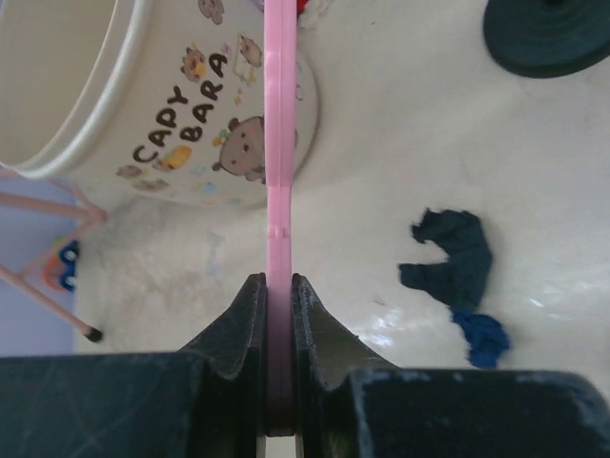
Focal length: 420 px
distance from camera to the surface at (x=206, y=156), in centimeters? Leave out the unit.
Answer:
34.7
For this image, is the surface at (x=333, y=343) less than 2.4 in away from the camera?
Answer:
No
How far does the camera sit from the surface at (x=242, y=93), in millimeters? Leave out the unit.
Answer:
339
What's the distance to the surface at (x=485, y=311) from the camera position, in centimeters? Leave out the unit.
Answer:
33.0
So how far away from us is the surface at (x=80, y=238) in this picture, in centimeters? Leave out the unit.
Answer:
71.3
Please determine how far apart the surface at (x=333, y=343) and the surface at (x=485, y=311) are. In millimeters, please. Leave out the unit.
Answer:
281
